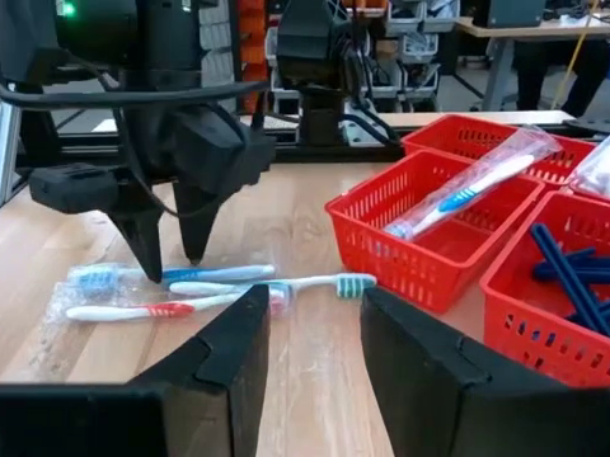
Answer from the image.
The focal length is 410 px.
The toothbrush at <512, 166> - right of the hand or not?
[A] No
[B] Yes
B
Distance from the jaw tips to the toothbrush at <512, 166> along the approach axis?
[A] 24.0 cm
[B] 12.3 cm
A
